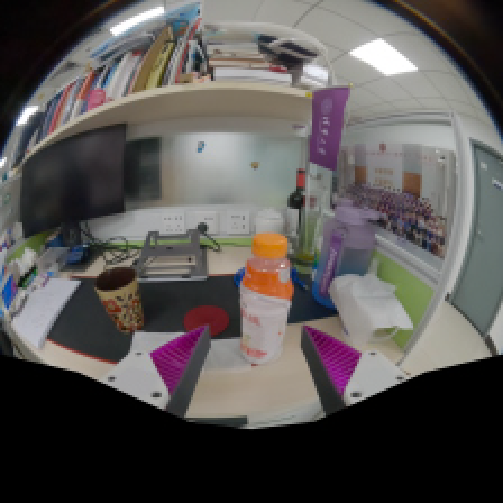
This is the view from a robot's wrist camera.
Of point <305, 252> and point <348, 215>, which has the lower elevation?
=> point <305, 252>
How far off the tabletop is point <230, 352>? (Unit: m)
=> 0.000 m
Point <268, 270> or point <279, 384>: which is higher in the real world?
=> point <268, 270>
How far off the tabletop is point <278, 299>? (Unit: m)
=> 0.134 m
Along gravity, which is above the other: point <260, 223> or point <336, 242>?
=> point <336, 242>
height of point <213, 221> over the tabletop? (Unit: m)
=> 0.091 m
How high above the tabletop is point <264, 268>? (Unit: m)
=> 0.168 m
